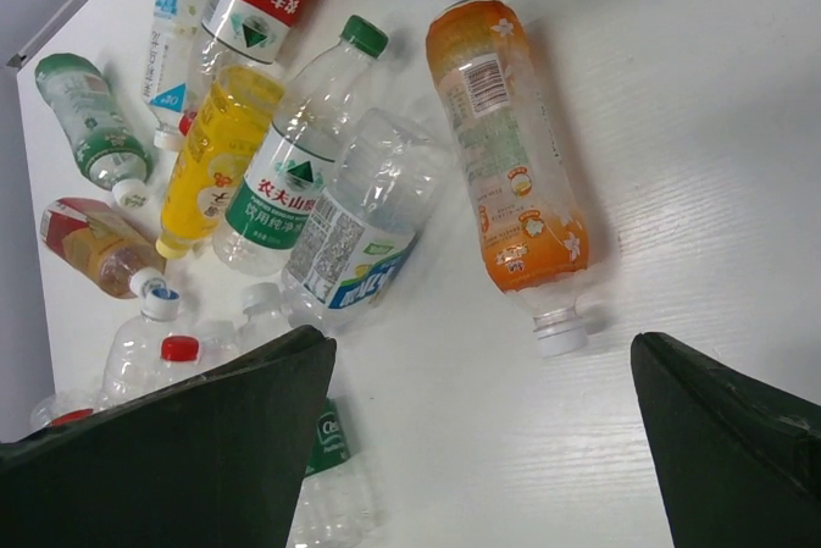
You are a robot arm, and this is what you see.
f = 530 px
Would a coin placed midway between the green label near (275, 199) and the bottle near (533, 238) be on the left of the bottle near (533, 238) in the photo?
Yes.

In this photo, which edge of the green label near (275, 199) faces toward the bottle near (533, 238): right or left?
Right.

